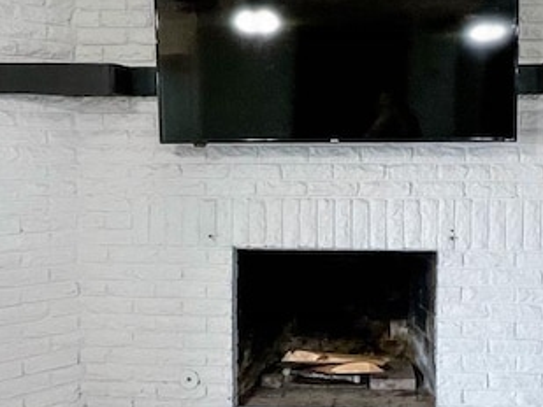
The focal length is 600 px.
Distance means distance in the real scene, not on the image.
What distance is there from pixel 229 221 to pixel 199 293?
1.07 ft

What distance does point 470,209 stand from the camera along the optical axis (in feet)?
7.49

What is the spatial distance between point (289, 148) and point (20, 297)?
1.21 m

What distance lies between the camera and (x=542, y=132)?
2.24m

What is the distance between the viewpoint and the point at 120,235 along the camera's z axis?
2.57 m

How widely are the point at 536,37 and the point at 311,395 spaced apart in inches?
69.2

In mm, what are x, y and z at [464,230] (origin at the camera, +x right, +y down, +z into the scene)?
(767, 108, 2282)

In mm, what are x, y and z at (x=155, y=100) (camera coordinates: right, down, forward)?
(-455, -409, 2530)

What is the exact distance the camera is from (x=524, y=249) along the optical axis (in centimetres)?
224

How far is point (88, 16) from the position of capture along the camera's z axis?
2.60 metres

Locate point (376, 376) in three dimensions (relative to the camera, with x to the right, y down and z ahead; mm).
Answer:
(480, 786, 2624)

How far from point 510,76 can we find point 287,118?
82cm

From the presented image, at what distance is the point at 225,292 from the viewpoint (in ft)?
8.17

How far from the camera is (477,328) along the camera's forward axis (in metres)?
2.26

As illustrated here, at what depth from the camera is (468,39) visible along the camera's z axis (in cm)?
211

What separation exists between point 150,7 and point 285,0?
0.62 meters

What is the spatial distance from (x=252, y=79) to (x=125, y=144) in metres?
0.63

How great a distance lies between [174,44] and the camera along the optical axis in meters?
2.33
